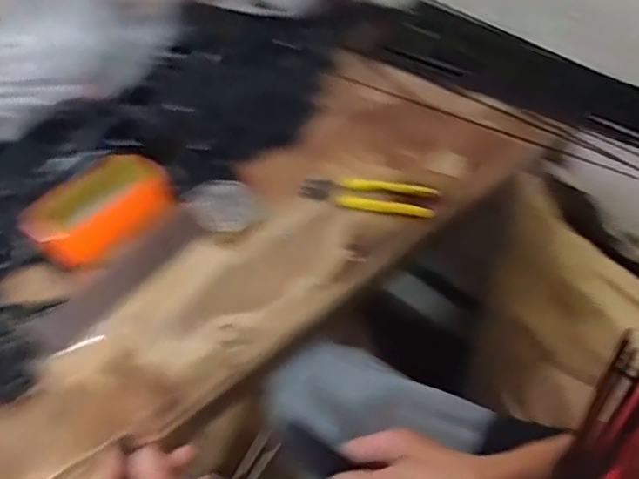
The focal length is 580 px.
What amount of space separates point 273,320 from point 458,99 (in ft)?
1.427

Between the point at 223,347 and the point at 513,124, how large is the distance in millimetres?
489

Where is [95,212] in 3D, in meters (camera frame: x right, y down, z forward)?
(-0.271, -0.032, 0.699)

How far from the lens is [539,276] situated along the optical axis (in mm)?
763

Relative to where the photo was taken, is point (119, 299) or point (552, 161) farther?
point (552, 161)

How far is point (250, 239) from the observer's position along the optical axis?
0.665 metres

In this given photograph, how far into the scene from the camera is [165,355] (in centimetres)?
58.0

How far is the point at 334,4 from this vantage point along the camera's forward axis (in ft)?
3.295

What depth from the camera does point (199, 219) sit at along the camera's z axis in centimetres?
67.1

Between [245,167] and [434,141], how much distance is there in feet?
0.831

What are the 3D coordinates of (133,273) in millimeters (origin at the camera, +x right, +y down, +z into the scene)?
(-204, 37, 635)

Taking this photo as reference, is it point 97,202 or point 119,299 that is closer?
point 119,299

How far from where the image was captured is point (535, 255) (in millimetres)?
763

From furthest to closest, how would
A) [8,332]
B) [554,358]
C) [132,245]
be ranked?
[554,358]
[132,245]
[8,332]

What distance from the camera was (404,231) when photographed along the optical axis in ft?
2.270

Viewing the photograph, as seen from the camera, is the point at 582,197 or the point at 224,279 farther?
the point at 582,197

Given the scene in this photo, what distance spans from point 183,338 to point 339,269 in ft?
0.588

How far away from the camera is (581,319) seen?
699mm

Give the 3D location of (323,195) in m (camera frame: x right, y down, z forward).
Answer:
(0.005, -0.054, 0.712)

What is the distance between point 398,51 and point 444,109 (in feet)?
0.490

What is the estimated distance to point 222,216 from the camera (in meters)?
0.683

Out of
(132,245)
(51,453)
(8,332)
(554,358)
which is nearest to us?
(51,453)

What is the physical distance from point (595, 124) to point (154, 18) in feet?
2.131
